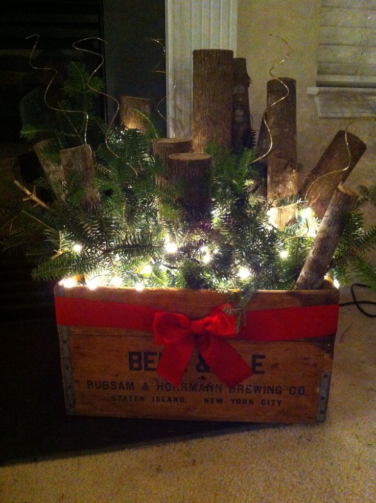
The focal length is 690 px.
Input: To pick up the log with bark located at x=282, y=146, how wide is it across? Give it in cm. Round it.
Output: 5
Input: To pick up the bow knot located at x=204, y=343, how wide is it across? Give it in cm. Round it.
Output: 17
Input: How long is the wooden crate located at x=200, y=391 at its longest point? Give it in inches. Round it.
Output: 18
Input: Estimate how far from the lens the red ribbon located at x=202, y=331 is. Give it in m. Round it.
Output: 1.10
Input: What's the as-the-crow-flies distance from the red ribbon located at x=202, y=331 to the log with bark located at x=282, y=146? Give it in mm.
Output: 412
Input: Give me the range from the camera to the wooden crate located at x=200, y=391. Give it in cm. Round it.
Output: 116
